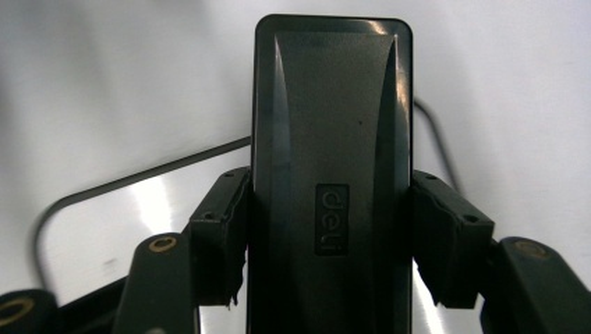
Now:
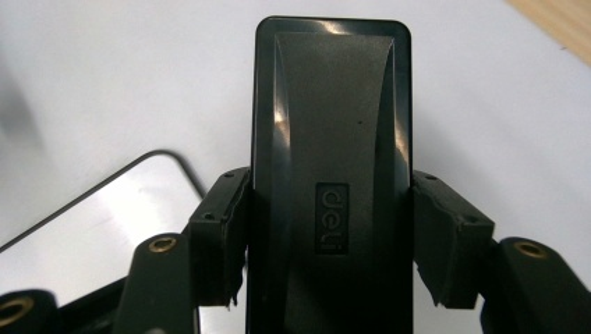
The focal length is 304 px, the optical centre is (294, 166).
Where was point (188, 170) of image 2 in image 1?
[434, 141]
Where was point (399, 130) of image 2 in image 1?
moved
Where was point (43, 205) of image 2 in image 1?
[199, 116]
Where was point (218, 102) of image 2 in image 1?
[492, 48]
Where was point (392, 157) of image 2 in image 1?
on the gripper
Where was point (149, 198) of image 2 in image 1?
hidden
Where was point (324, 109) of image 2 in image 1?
moved
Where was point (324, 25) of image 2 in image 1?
moved
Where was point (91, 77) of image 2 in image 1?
out of view
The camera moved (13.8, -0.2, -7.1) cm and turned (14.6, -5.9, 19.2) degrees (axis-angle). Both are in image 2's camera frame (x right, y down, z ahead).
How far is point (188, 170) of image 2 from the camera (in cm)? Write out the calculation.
In image 1: (434, 141)
Lens distortion: small
Corrected for the turn = (434, 141) rotated by (-14.6, 5.9, -19.2) degrees = (468, 166)
Disparity in x = 468 - 188 = 280 px
Pixels from centre = 468 - 294 = 174 px
Depth = (focal length × move right - pixels from centre × move ahead) / disparity = (304 × 13.8 - 174 × (-7.1)) / 280 = (4195.2 - (-1235.4)) / 280 = 5430.6 / 280 = 19.4 cm
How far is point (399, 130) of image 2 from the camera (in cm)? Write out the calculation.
In image 1: it moved, so can't triangulate
Depth by eye ≈ 8.0 cm
